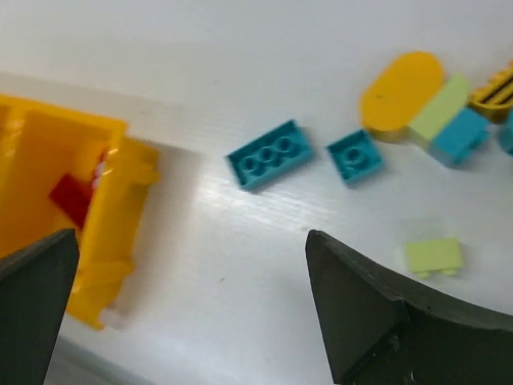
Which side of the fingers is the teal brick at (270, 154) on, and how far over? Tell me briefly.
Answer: My estimate is 5.8 cm right.
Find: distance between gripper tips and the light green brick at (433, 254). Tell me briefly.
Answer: It's 19.0 cm.
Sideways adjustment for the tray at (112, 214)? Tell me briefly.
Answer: It comes to 7.1 cm left.
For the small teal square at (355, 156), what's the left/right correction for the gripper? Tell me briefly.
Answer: About 11.8 cm right.
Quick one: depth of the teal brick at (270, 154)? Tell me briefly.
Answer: Looks like 32.9 cm.
